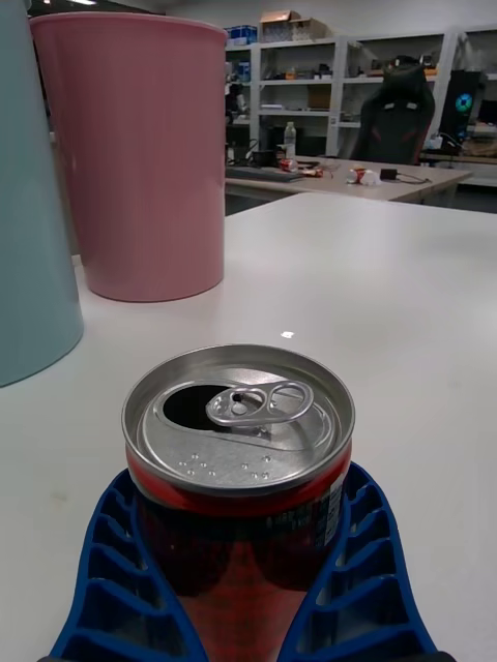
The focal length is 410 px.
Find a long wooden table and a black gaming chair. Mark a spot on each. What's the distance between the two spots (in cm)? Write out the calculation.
Long wooden table: at (343, 186), depth ~ 156.0 cm
Black gaming chair: at (398, 115), depth ~ 280.8 cm
Difference in the image plane ~ 117.5 cm
Depth difference = 280.8 - 156.0 = 124.8 cm
Straight-line distance = sqrt(difference in the image plane**2 + depth difference**2) = sqrt(117.5**2 + 124.8**2) = 171.4 cm
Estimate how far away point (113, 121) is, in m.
0.31
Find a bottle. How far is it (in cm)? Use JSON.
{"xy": [292, 139], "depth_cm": 230.0}
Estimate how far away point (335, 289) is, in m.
0.42
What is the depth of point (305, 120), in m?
6.72
